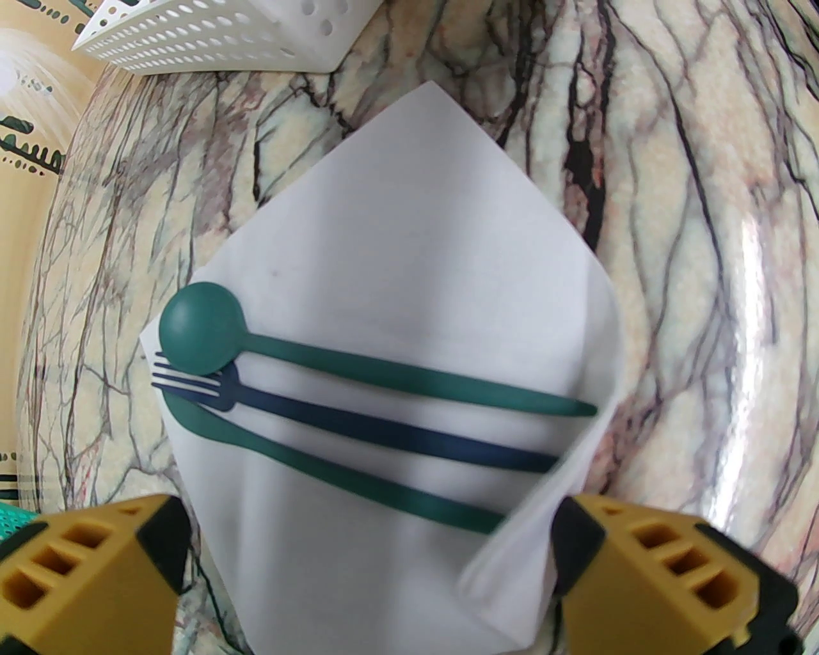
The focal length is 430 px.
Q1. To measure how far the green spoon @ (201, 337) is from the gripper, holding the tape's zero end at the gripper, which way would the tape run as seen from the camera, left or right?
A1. left

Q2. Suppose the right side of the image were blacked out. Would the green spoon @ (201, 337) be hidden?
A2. no

